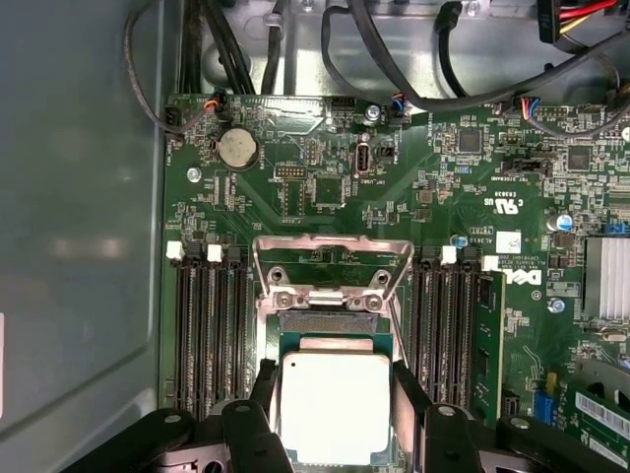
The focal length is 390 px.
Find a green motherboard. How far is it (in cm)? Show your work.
Location: (497, 202)
Edge pixels: (164, 254), (583, 266)
Size in the image = √((583 - 164)² + (266 - 254)²) = 419 px
Real size ≈ 21.9 cm
Distance from the camera = focal length · real size / size in the image = 390 · 21.9 / 419 = 20.4 cm
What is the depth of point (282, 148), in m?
0.21
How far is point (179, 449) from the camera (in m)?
0.09
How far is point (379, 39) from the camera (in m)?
0.15
